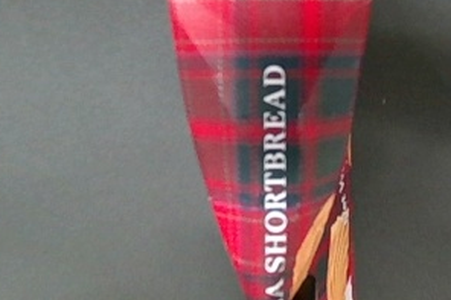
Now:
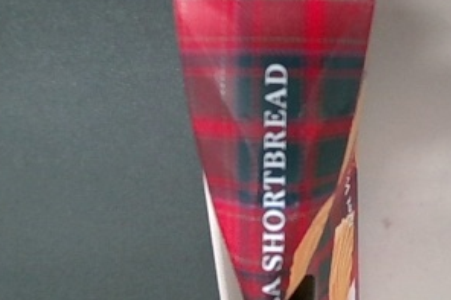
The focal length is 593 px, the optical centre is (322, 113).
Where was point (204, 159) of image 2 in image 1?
moved
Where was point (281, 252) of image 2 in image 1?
moved
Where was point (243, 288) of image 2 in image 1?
moved
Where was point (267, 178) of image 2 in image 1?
moved
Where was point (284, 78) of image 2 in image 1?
moved
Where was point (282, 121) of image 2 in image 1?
moved
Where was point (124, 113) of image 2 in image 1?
out of view
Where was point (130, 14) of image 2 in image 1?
out of view
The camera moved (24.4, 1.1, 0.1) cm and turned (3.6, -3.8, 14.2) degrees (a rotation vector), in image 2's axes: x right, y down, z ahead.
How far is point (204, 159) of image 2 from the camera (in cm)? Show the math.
Same point in image 1: it moved, so can't triangulate
Estimated depth ≈ 12.8 cm
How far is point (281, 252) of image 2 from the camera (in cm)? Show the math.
Same point in image 1: it moved, so can't triangulate
Estimated depth ≈ 12.7 cm
